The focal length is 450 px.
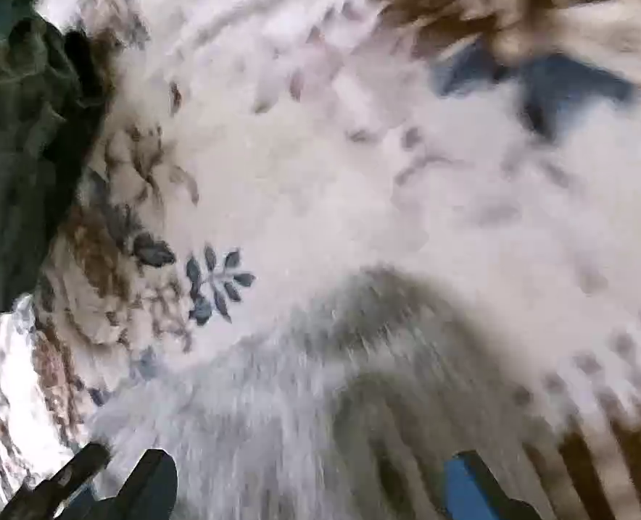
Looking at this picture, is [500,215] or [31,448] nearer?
[500,215]

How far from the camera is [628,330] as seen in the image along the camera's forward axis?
0.507ft

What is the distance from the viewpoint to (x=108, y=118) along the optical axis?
13.72 inches

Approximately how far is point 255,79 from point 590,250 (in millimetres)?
208

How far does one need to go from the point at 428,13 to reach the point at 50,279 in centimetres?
43.7

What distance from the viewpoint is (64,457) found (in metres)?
0.447

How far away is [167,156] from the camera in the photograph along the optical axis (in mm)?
304

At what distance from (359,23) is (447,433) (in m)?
0.212

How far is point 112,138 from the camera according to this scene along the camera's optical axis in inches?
13.62

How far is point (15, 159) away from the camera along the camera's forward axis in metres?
0.288

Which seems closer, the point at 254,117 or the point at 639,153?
the point at 639,153

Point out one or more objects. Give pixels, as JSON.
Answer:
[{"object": "pants", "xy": [313, 498]}]

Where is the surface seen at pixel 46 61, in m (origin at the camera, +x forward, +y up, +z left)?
(0.308, 0.185, 0.232)

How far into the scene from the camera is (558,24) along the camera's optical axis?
0.165 metres

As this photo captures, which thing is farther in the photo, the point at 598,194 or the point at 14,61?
the point at 14,61

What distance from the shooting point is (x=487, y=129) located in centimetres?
18.7

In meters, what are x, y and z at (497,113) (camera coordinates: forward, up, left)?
(0.184, 0.069, -0.079)

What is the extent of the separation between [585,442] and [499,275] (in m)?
0.087
